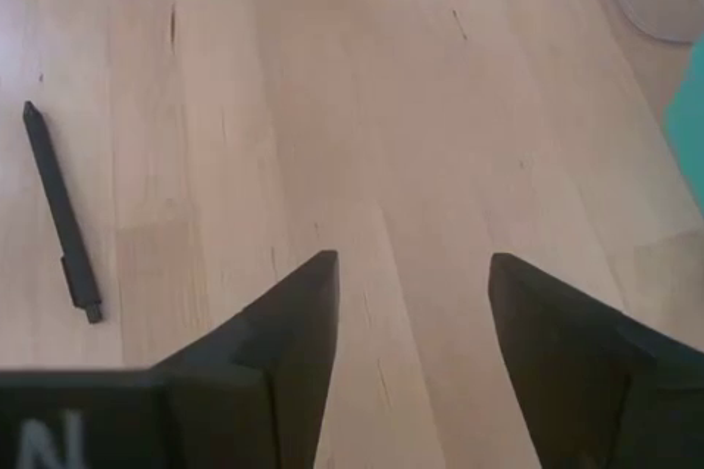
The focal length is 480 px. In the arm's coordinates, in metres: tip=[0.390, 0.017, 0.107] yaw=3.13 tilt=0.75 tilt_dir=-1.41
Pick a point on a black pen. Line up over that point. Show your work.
Black pen: pixel (60, 212)
Spot straight below the gripper: (439, 338)
Gap right in the picture ≈ -0.202 m
Gap up in the picture ≈ 0.069 m
Picture right, in the arm's axes = (cos(yaw), sin(yaw)) = (cos(3.13), sin(3.13)) = (-1.000, 0.012)
Picture up, in the arm's axes = (-sin(yaw), cos(yaw)) = (-0.012, -1.000)
Move = gap right × picture right + gap up × picture up = -0.202 × (-1.000, 0.012) + 0.069 × (-0.012, -1.000) = (0.201, -0.071) m
Goal = tip + move = (0.390, 0.017) + (0.201, -0.071) = (0.591, -0.054) m
Distance to move = √(0.201² + (-0.071)²) = 0.213 m
Lined up before moving (within 0.02 m)? 0.213 ≥ 0.02, so no
